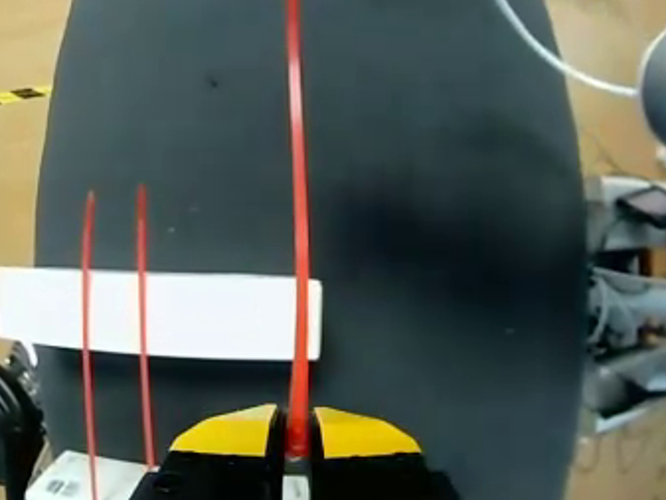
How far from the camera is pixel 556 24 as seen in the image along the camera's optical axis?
146.9 centimetres

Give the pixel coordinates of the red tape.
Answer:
[299, 139]

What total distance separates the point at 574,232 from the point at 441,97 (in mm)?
255

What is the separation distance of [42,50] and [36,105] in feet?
0.709

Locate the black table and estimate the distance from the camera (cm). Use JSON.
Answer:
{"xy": [451, 139], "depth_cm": 47.0}

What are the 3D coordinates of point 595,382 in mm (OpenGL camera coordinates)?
(790, -401, -1032)

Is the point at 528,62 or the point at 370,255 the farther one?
the point at 528,62

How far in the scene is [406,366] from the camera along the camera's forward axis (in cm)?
44.6

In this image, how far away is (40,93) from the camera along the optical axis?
1.054 m

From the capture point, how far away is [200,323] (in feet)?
0.991

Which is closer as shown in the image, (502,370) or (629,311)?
(502,370)

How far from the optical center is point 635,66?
1.575 meters

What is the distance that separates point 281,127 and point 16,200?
3.632 feet

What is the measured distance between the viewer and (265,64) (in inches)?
16.97

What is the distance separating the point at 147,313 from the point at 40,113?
120.0cm

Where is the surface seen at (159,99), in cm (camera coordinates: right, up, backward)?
(-18.7, 16.2, -40.6)

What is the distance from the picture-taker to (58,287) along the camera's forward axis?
0.280 meters

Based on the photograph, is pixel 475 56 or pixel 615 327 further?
pixel 615 327

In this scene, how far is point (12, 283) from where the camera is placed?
0.270 m

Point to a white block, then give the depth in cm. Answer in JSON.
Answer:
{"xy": [155, 317], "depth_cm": 29.6}
